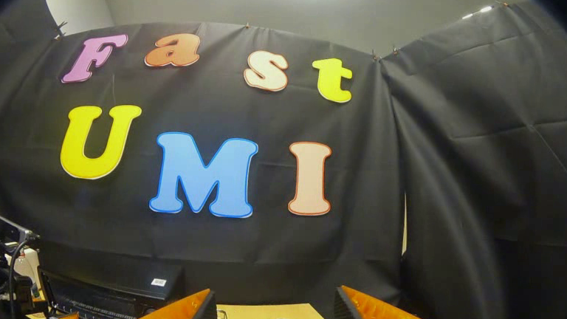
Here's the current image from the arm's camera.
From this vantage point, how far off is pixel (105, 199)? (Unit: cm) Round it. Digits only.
63
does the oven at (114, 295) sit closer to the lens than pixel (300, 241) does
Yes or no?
yes
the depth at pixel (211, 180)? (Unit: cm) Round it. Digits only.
73
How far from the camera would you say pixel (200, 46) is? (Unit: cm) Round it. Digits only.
87
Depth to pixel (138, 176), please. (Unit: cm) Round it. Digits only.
68
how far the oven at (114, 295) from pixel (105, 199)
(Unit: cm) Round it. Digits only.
46
